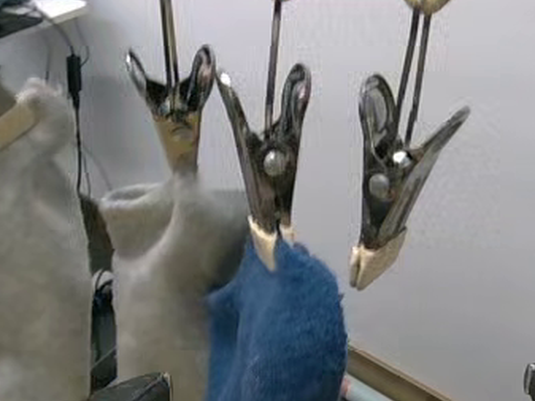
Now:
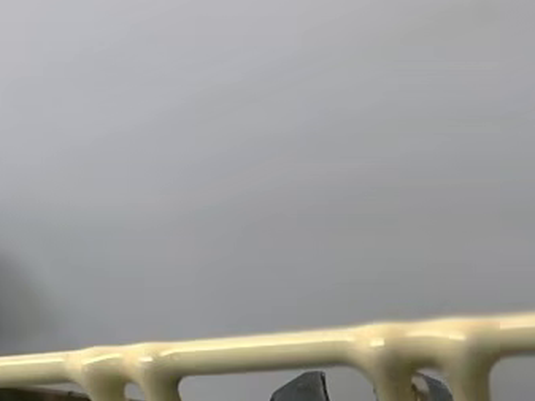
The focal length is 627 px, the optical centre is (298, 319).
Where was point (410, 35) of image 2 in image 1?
out of view
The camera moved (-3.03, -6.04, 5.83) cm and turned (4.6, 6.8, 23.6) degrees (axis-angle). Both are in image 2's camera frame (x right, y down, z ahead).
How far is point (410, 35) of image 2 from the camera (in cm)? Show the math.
Match in image 1: out of view, so can't triangulate
Estimated depth ≈ 71.3 cm
